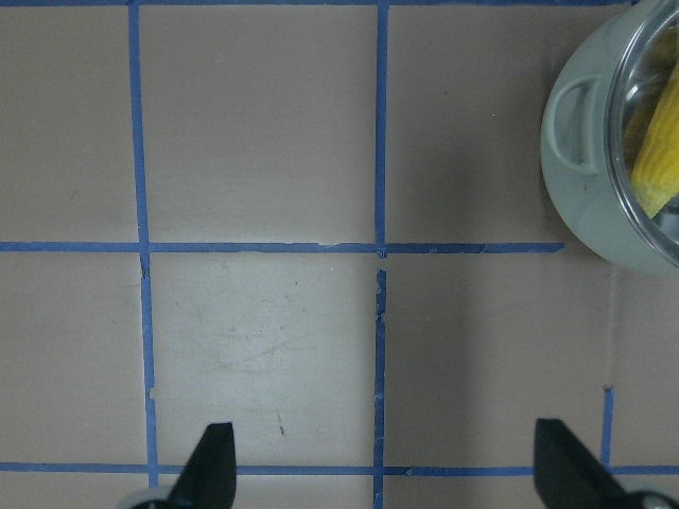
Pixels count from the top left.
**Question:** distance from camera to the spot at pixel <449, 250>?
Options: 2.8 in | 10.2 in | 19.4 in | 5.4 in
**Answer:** 19.4 in

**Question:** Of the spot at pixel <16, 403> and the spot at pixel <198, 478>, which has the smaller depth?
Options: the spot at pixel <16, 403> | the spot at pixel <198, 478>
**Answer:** the spot at pixel <198, 478>

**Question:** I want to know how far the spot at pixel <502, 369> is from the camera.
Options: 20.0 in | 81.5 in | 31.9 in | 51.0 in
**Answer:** 20.0 in

